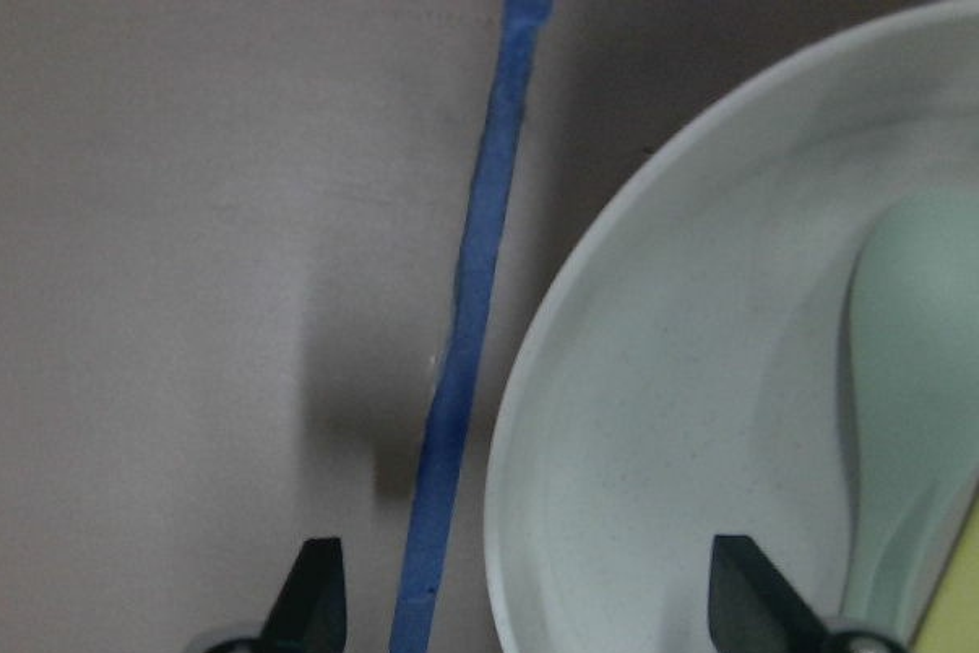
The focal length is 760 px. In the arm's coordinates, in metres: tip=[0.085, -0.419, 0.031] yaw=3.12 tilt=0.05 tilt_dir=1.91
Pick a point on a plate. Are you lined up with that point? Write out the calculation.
Plate: pixel (677, 410)
Where the gripper would land: (520, 520)
Gap right in the image: about 0.038 m
Gap up in the image: about 0.025 m
Image right, in the arm's axes = (cos(yaw), sin(yaw)) = (cos(3.12), sin(3.12)) = (-1.000, 0.022)
Image up, in the arm's axes = (-sin(yaw), cos(yaw)) = (-0.022, -1.000)
Move = gap right * image right + gap up * image up = 0.038 * (-1.000, 0.022) + 0.025 * (-0.022, -1.000) = (-0.039, -0.024) m
Target = tip + move = (0.085, -0.419) + (-0.039, -0.024) = (0.046, -0.443) m
Length of the move = sqrt((-0.039)^2 + (-0.024)^2) = 0.046 m
Lined up (within 0.02 m)? 0.046 >= 0.02, so no
